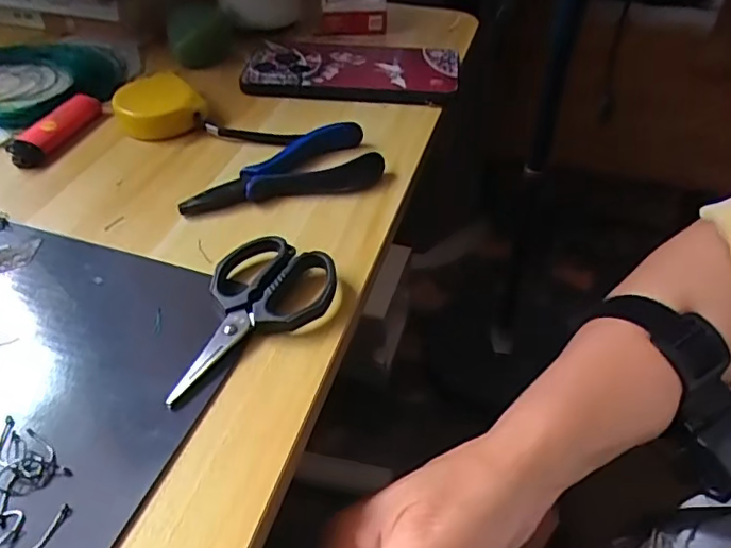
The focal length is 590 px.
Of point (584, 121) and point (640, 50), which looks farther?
point (584, 121)

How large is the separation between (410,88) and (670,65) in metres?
0.988

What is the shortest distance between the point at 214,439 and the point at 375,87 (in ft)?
0.974

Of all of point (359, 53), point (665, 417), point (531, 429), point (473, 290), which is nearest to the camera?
point (531, 429)

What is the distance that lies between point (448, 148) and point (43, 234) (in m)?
1.010

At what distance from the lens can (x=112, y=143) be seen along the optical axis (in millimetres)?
394

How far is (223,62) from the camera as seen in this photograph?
0.495 metres

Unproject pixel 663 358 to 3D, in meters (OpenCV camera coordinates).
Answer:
(0.152, 0.043, 0.301)

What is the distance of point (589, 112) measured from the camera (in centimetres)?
118.4

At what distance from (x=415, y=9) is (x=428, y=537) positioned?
0.498m

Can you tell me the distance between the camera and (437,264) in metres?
1.552

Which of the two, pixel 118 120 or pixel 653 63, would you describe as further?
pixel 653 63

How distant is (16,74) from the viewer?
1.526 feet

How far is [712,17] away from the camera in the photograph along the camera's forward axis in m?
1.240

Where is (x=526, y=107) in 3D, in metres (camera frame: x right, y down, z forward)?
(0.304, -0.314, 1.114)

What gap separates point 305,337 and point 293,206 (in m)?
0.101

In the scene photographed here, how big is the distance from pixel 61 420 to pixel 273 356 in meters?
0.088

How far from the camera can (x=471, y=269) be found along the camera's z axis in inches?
59.22

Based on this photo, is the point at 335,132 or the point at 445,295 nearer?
the point at 335,132

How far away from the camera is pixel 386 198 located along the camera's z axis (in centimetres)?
35.3

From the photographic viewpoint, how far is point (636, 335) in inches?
12.23

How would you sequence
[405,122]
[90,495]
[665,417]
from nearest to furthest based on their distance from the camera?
[90,495]
[665,417]
[405,122]

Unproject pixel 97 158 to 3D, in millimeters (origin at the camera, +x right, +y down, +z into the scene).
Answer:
(-175, -75, 386)
